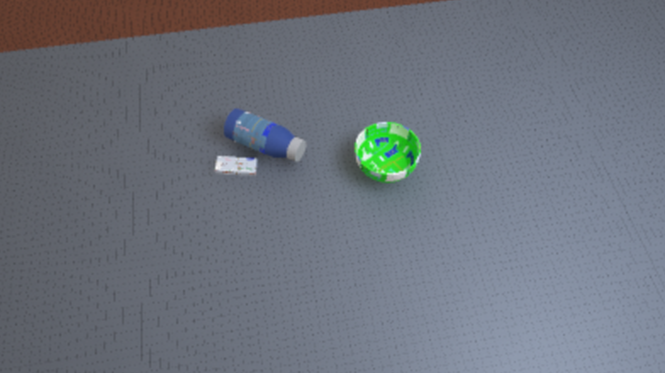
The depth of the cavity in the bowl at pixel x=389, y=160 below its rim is 35 mm.
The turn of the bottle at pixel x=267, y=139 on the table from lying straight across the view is 27°.
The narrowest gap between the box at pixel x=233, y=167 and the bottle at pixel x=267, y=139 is 10 mm.
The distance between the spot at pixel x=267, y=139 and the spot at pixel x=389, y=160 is 166 mm.
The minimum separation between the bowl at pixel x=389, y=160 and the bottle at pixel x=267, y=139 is 67 mm.
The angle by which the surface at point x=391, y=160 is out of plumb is 90°.
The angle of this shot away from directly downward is 34°.
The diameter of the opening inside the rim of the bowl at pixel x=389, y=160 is 82 mm.
